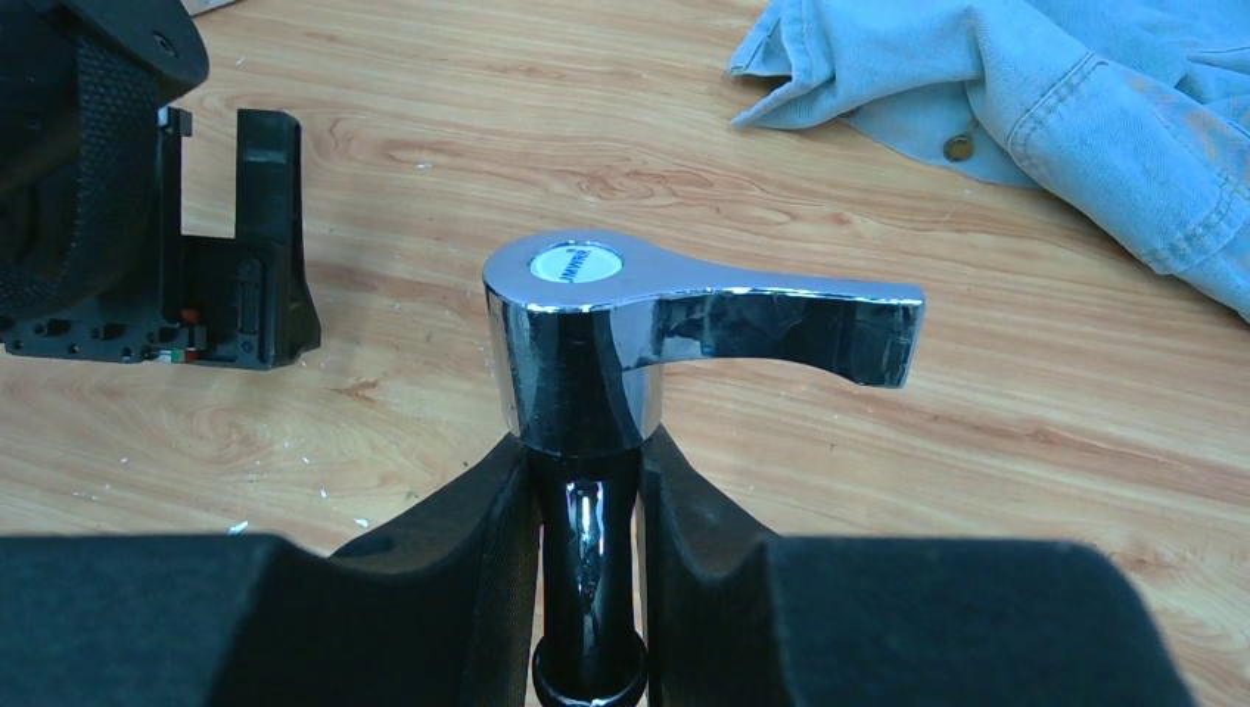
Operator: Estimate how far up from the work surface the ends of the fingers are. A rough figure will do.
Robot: 178 millimeters
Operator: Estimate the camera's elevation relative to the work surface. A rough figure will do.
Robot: 324 millimeters
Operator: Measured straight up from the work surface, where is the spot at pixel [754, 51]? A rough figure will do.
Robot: 18 millimeters
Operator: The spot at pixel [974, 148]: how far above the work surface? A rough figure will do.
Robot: 17 millimeters
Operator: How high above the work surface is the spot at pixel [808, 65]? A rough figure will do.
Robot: 51 millimeters
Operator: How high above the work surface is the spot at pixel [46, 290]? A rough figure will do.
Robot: 153 millimeters
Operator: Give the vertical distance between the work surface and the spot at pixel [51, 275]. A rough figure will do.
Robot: 156 millimeters
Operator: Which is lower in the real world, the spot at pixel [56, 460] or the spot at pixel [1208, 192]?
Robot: the spot at pixel [56, 460]
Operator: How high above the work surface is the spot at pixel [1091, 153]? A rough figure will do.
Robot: 56 millimeters
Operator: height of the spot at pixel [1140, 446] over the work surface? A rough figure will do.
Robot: 0 millimeters
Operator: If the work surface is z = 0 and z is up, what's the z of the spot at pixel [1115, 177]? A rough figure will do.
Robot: 51 millimeters
